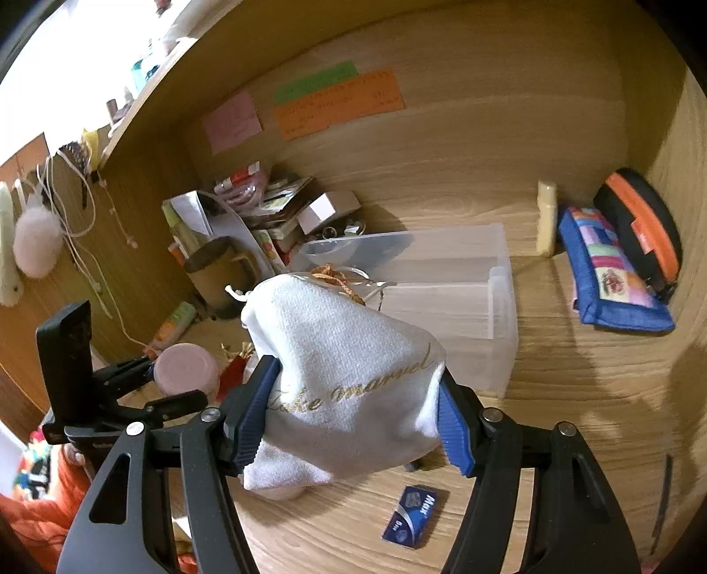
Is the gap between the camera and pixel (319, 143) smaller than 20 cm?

no

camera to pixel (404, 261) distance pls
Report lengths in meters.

0.340 m

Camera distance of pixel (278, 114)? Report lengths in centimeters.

36.5 cm

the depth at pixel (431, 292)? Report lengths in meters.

0.329 m

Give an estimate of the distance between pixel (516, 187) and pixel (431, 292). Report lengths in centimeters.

19.3 cm

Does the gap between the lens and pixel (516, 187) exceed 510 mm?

no

